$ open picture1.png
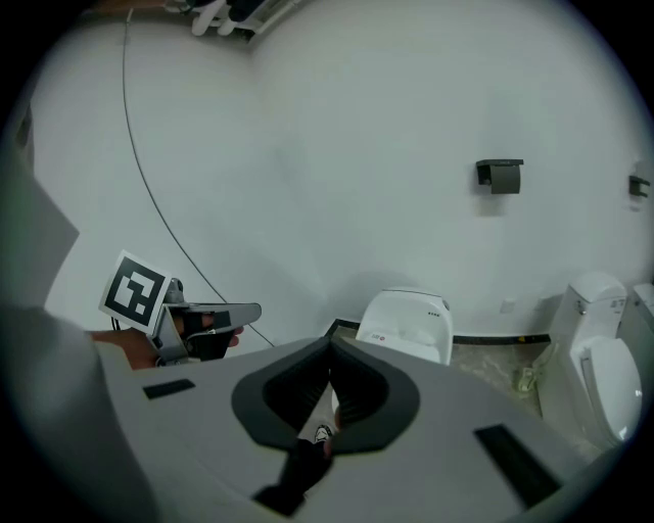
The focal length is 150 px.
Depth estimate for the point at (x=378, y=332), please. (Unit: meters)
0.660
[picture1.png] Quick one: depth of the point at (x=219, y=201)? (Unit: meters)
0.615
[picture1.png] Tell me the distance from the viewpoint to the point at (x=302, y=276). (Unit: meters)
1.057
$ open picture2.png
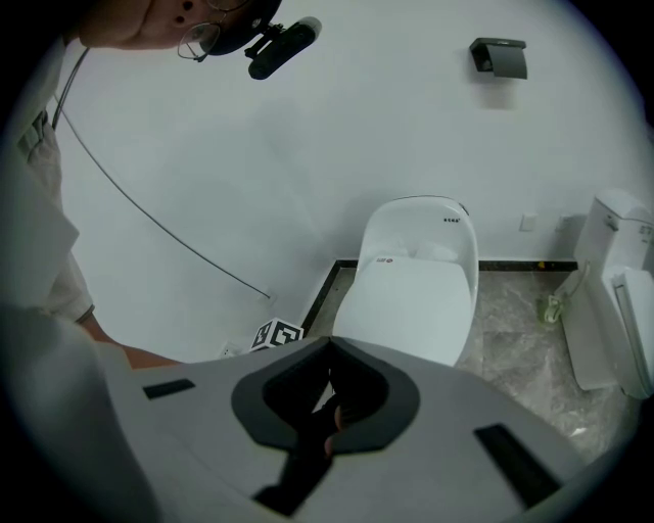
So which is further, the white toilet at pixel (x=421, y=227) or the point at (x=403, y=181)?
point at (x=403, y=181)
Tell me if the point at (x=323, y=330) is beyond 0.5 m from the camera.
yep
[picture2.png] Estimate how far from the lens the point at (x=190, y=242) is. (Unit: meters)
0.487
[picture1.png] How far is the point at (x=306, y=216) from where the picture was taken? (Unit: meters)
0.989
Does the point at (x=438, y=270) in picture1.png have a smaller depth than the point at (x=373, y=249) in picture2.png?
nope
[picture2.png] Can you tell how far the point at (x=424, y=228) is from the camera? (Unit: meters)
0.462
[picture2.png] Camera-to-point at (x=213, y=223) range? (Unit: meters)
0.561
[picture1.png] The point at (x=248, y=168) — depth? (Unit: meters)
0.724
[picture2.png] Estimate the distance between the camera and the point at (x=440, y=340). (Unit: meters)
0.312
